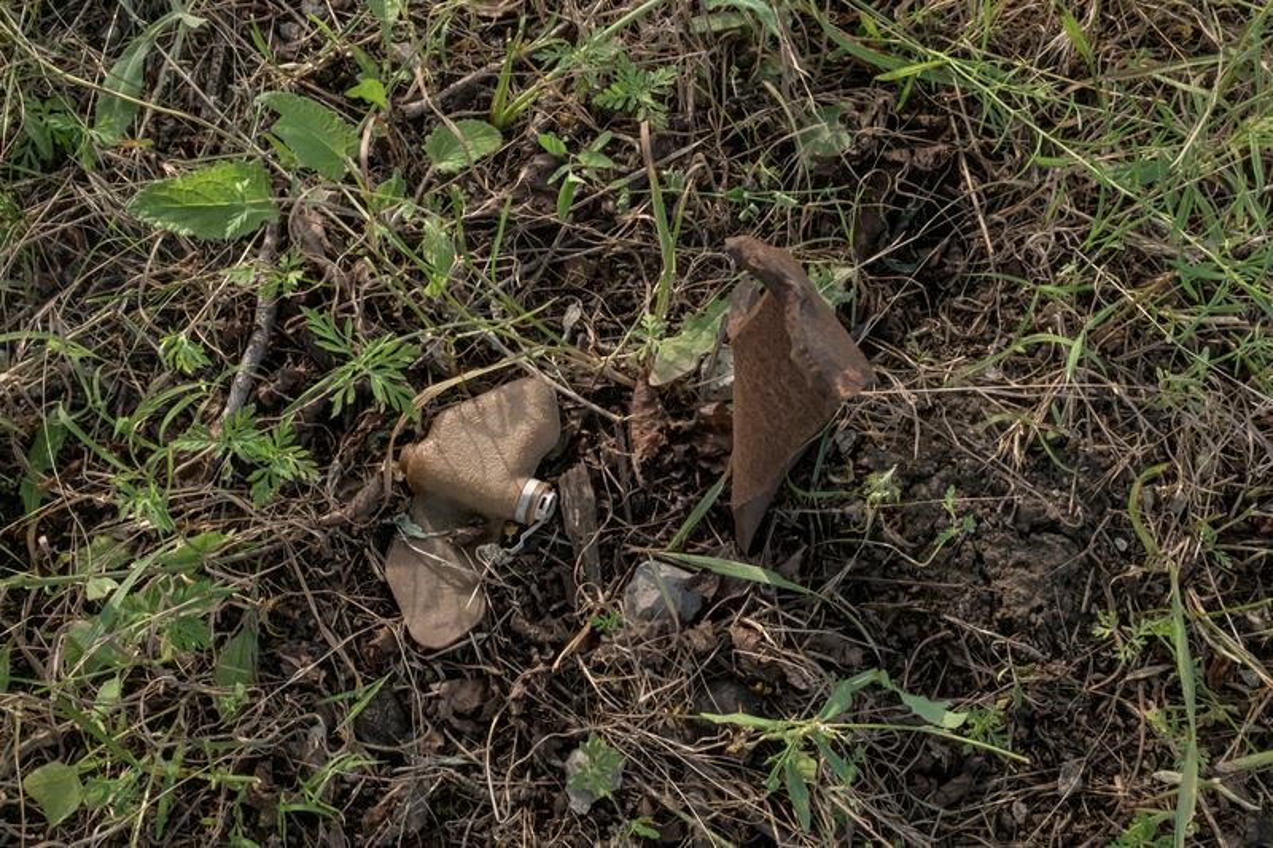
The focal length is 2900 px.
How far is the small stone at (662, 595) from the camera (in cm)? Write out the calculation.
Edge pixels: (623, 597), (701, 597)
Real size ~ 3.1 cm
Apparent size = 701 - 623 = 78 px
Distance = focal length * real size / apparent size = 2900 * 3.1 / 78 = 115.3 cm
